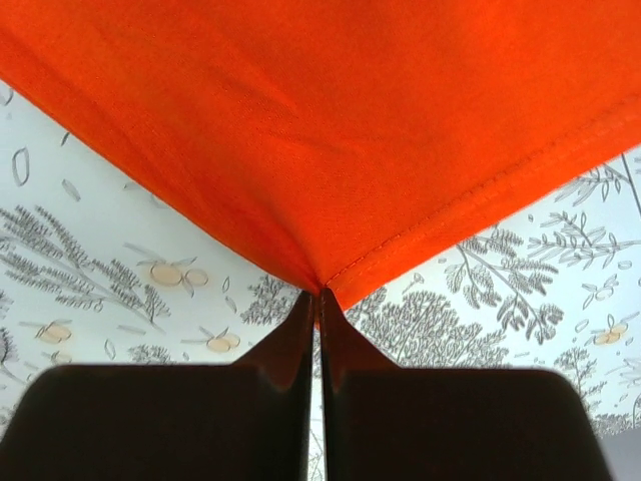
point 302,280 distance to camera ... 148 mm
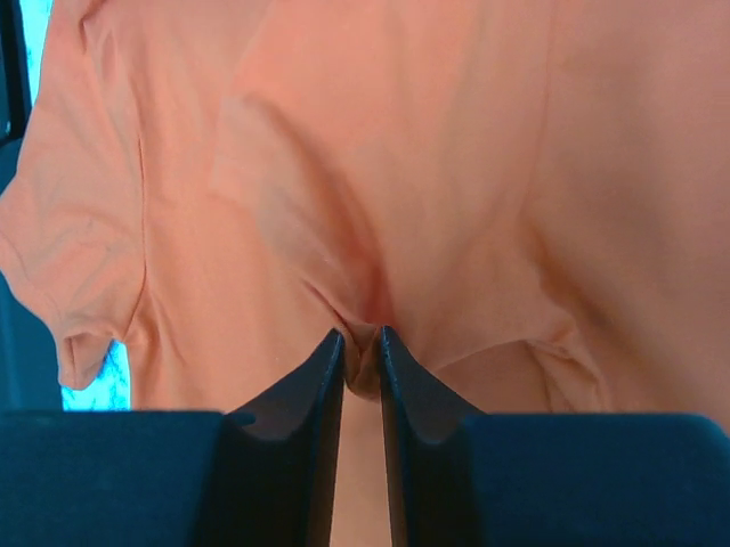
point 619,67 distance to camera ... 142 mm
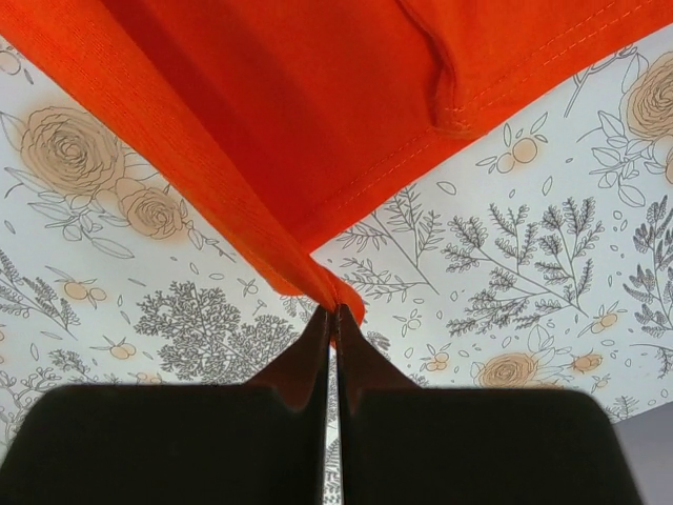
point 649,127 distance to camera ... 191 mm
